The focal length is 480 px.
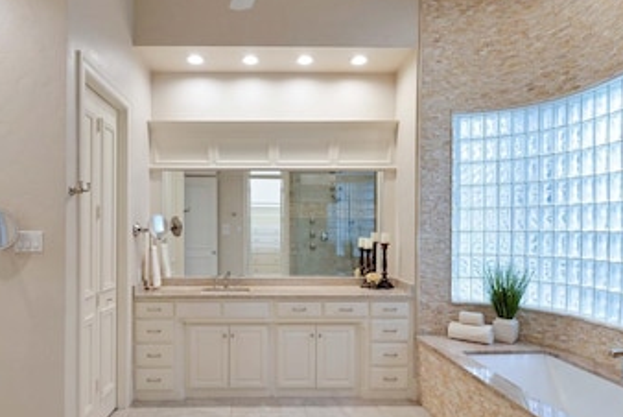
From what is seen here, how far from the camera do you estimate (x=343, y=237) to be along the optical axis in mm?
4720

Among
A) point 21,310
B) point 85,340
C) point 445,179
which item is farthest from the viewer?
point 445,179

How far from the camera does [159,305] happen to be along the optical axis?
387 cm

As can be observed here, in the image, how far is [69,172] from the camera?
8.30 ft

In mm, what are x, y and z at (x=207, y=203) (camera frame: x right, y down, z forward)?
(-1020, -34, 4574)

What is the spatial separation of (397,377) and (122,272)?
2.41m

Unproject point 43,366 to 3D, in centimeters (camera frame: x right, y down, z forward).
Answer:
(-143, 84, 239)

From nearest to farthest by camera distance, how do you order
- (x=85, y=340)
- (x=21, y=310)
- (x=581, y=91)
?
(x=21, y=310) → (x=85, y=340) → (x=581, y=91)

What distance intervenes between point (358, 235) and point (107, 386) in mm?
2603

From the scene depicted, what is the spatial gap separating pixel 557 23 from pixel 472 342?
93.4 inches

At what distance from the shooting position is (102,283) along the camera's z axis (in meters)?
3.26

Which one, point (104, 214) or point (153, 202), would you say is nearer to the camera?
point (104, 214)

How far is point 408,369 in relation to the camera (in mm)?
4076

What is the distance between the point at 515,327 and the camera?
12.4 feet

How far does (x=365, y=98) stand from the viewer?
15.5 feet

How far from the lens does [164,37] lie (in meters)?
3.91

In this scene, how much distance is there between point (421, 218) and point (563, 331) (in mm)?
1294

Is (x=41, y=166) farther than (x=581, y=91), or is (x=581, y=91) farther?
(x=581, y=91)

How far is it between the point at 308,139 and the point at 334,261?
1195mm

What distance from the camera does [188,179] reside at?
456cm

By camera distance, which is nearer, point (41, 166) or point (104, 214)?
point (41, 166)

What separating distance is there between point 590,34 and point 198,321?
11.4 ft

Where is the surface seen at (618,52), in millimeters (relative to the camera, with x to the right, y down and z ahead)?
(1843, -934, 3248)
